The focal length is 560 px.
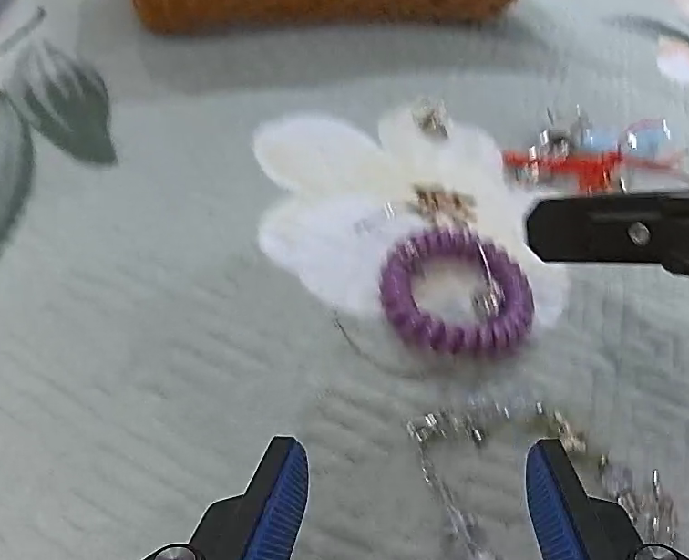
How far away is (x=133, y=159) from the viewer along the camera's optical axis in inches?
8.39

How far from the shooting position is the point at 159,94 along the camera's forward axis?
0.245 m

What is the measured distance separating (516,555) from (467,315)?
0.080 meters

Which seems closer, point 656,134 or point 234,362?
point 234,362

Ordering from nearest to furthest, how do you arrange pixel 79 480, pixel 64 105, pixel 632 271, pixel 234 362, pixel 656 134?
1. pixel 79 480
2. pixel 234 362
3. pixel 632 271
4. pixel 64 105
5. pixel 656 134

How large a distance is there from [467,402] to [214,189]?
120mm

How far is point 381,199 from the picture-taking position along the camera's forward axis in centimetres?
21.4

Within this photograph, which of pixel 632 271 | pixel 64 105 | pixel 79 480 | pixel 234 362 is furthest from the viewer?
pixel 64 105

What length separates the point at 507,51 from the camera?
0.327m

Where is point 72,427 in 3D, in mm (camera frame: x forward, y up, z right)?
(140, -39, -77)

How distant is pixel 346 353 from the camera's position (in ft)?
0.549

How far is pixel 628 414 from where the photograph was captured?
164 mm

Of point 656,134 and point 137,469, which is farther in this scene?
point 656,134

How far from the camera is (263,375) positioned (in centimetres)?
15.9

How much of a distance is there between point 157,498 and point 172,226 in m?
0.096

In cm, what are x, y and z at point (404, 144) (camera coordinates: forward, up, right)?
(24.1, 5.9, 2.5)

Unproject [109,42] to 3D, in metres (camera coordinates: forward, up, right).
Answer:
(0.275, 0.131, -0.134)

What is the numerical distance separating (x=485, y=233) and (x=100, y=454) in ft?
0.505

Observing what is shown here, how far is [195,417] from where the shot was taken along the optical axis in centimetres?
14.8

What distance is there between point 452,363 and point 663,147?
21.5 cm

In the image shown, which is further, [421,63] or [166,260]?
[421,63]

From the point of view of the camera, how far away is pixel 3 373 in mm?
146

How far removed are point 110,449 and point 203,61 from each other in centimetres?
20.4
